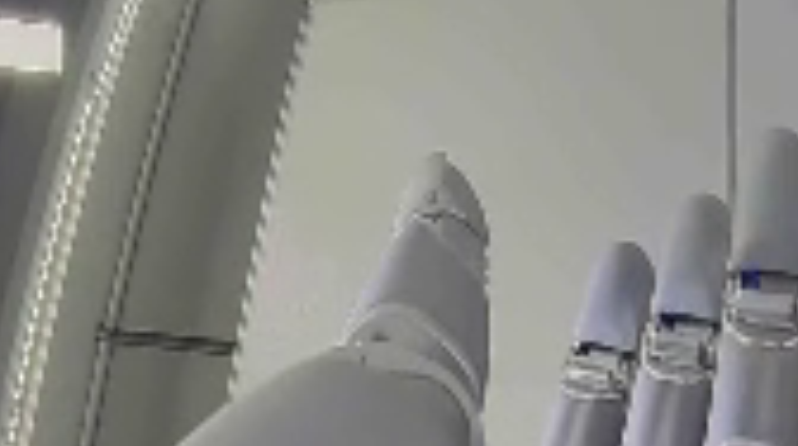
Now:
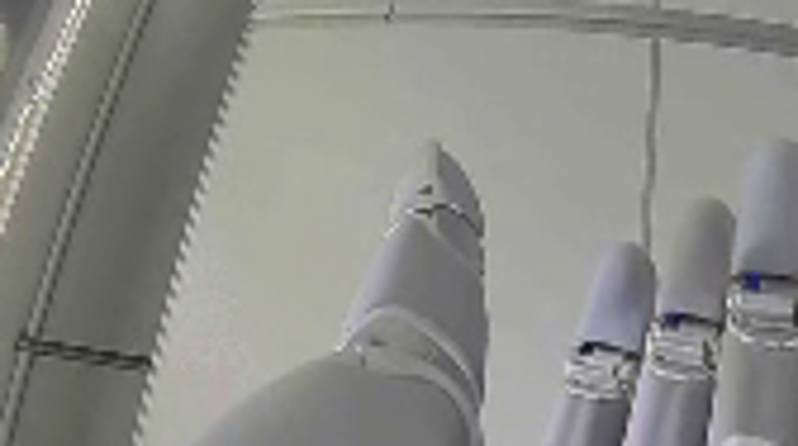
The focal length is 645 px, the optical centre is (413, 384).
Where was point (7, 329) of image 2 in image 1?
[85, 323]
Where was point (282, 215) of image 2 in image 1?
[359, 193]
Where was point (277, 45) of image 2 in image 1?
[340, 15]
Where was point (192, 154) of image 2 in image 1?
[259, 131]
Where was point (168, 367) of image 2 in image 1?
[251, 349]
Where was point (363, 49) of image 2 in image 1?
[429, 16]
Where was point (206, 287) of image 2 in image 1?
[286, 271]
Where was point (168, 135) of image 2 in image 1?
[234, 114]
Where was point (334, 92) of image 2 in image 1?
[403, 62]
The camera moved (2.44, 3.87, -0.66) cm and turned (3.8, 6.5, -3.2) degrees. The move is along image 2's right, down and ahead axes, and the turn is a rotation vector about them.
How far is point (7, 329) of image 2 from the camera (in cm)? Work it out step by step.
Match in image 1: (85, 323)
Lens distortion: too large to triangulate
Estimated depth: about 175.8 cm
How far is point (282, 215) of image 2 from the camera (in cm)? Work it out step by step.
Match in image 1: (359, 193)
Lens distortion: too large to triangulate
Estimated depth: about 117.4 cm
